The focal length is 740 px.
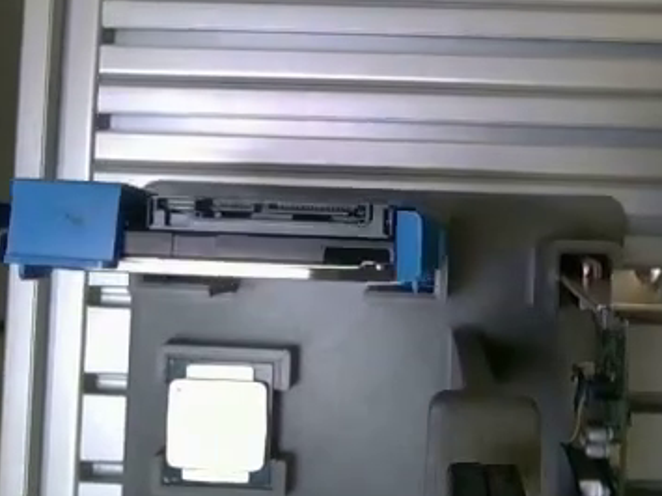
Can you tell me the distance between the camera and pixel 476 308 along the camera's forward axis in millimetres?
324

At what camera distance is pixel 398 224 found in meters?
0.169

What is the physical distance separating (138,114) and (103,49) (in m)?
0.035

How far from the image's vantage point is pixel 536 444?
18.2 centimetres

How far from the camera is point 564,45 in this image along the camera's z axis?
0.323 metres

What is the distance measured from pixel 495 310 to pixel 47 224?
20.0 centimetres

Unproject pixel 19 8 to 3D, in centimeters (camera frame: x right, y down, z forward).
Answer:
(-50.8, -39.5, 125.0)

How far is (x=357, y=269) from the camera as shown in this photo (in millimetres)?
179

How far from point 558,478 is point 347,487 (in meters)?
0.092

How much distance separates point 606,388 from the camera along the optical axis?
25.5 cm

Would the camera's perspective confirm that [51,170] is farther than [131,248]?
Yes

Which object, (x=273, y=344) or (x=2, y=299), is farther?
(x=2, y=299)

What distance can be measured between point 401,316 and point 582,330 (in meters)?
0.081

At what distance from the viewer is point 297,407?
1.098 feet

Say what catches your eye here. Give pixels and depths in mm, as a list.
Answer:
- processor chip (219, 424): 325 mm
- gpu (603, 392): 254 mm

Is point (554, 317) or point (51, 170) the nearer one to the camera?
point (554, 317)

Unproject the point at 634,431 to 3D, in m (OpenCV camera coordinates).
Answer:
(0.137, 0.084, 0.322)

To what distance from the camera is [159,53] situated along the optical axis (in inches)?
13.78
